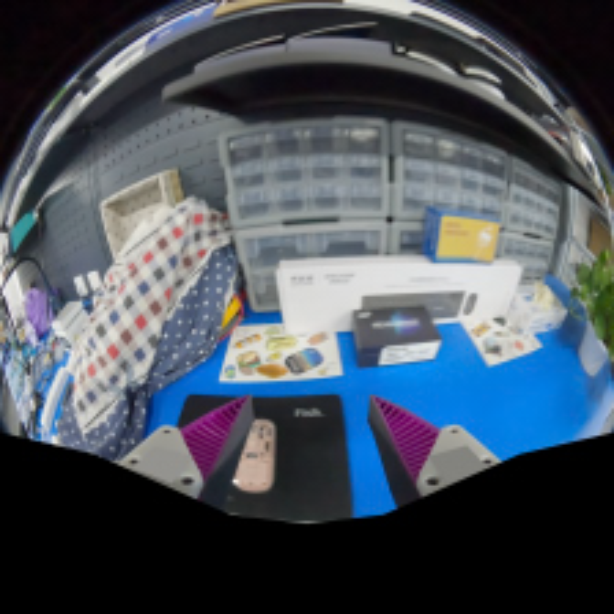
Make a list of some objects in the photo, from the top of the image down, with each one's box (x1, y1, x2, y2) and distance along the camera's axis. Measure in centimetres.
clear plastic drawer cabinet: [219, 118, 389, 228], 35.2 cm
clear plastic drawer cabinet: [392, 123, 507, 222], 33.1 cm
checkered cloth: [74, 197, 230, 436], 29.1 cm
yellow and blue box: [422, 206, 502, 263], 34.4 cm
clear plastic drawer cabinet: [236, 222, 386, 312], 44.2 cm
clear plastic drawer cabinet: [389, 222, 425, 255], 41.4 cm
checkered cloth: [58, 247, 238, 460], 38.9 cm
long white box: [277, 255, 524, 334], 41.7 cm
small black box: [354, 307, 441, 367], 37.2 cm
sticker sheet: [460, 318, 543, 367], 38.7 cm
sticker sheet: [219, 323, 343, 384], 43.8 cm
black flat box: [178, 395, 354, 524], 26.4 cm

